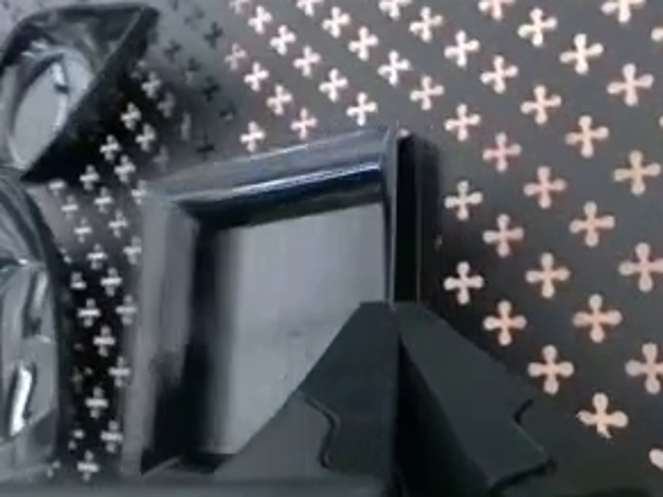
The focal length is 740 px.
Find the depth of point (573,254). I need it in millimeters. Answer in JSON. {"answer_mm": 123}
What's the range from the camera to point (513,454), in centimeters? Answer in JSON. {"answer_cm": 6.4}
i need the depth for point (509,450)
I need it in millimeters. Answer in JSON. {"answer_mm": 65}
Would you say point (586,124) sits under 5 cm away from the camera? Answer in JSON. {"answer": false}
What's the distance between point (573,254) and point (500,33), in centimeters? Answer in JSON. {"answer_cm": 4.6}
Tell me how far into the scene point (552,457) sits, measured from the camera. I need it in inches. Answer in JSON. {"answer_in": 2.5}
